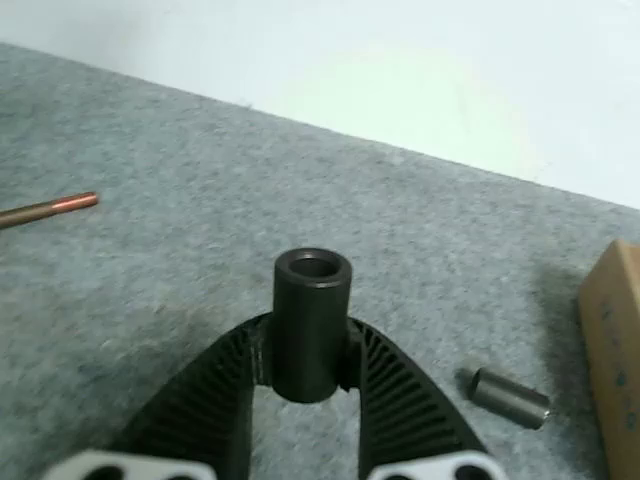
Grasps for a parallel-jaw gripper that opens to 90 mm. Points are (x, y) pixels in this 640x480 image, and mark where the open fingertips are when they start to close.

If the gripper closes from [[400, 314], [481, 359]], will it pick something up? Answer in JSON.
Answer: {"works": false, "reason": "misses"}

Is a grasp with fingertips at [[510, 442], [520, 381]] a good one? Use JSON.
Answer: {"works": true}

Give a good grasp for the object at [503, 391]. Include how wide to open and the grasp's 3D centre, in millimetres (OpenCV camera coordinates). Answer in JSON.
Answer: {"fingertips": [[496, 436], [510, 376]], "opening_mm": 39, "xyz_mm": [86, 82, 227]}

